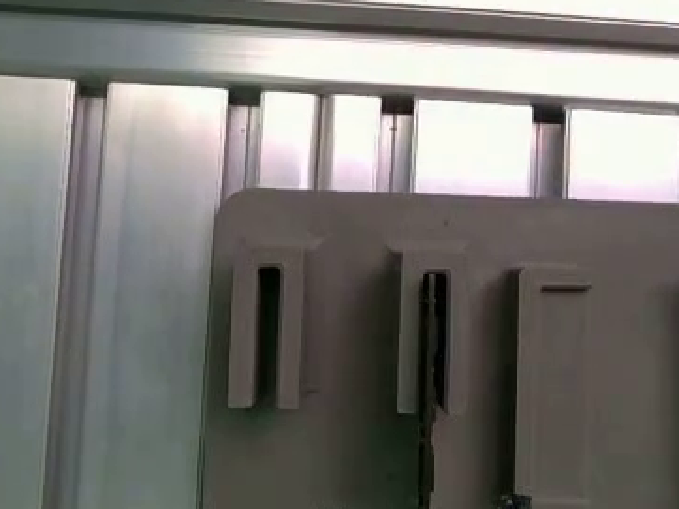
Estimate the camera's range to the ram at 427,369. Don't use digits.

one hundred sixty-eight millimetres

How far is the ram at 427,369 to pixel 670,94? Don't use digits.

ninety-eight millimetres

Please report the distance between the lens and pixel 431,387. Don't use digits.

one hundred sixty-eight millimetres

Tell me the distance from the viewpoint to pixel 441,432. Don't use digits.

one hundred eighty-four millimetres

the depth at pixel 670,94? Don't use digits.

one hundred ninety-one millimetres

